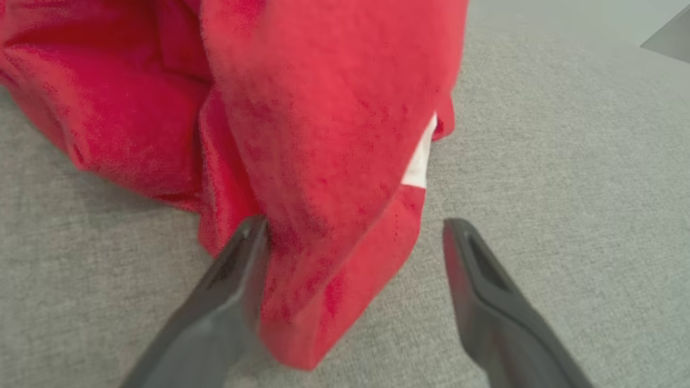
The camera depth at the plain garment at [267, 32] is 0.083 meters.
Compared with the point at [15, 4], the seat at [667, 230] is farther from the lens by 0.151 meters.
Measured from the camera, the point at [79, 129] is 0.102 meters away.
The z-distance from the camera to the point at [633, 104] is 0.334 meters.
The depth of the point at [489, 352] is 0.080 meters.
The camera sees the point at [555, 367] at a depth of 0.069 meters.
Of the point at [420, 253] and the point at [297, 223], the one farther from the camera is the point at [420, 253].
